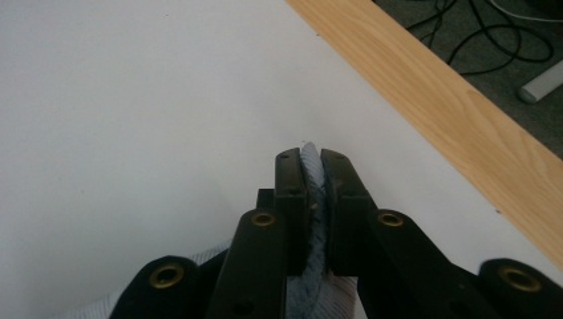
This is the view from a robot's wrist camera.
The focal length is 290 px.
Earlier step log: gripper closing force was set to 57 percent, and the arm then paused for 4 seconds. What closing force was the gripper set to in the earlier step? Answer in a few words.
57 percent

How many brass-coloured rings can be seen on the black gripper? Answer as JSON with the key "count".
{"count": 4}

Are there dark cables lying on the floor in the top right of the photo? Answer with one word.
Yes

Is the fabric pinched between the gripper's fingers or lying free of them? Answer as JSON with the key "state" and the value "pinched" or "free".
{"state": "pinched"}

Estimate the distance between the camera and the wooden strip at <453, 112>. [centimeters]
25.8 cm or so.

